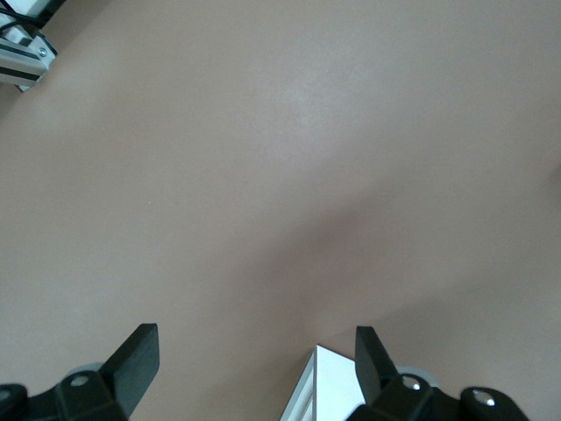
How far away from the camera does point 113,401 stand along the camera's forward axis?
0.104 m

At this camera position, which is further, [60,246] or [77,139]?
[60,246]

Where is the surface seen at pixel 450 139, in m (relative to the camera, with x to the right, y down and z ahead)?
(0.222, -0.095, 0.444)

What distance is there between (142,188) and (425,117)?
16.08 inches

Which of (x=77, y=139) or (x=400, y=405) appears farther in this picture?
(x=77, y=139)

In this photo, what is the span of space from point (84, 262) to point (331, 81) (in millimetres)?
465

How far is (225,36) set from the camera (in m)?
0.445

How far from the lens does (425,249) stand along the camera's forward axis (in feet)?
1.568

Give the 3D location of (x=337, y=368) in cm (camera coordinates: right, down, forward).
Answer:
(7.8, 22.5, 48.4)

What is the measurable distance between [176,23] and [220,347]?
1.577ft

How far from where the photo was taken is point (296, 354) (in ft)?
1.747

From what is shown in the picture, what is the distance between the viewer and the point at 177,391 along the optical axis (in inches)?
22.39

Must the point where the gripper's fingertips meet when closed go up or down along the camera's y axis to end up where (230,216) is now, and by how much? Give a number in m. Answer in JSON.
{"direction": "up", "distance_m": 0.053}

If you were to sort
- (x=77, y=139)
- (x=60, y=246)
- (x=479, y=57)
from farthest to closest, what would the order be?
(x=60, y=246) → (x=77, y=139) → (x=479, y=57)

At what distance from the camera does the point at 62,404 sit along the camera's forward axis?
0.097 metres

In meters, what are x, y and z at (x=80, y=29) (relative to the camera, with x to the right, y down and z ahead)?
(-0.278, -0.250, 0.461)

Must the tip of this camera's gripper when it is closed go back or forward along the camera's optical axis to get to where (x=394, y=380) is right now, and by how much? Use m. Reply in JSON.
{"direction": "back", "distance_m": 0.056}

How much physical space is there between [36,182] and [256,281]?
37.0cm

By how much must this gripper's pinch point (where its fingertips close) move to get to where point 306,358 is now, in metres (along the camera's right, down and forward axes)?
(0.048, 0.171, 0.368)

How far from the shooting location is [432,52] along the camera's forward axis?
424mm

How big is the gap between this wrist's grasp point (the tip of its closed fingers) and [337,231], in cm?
33.5

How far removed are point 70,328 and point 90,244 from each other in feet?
0.522

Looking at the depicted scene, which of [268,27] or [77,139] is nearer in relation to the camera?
[268,27]

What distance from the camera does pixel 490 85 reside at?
1.397 ft

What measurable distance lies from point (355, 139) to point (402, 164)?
0.238 ft

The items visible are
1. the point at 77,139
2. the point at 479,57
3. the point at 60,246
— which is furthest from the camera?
the point at 60,246

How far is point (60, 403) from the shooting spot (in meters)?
0.098
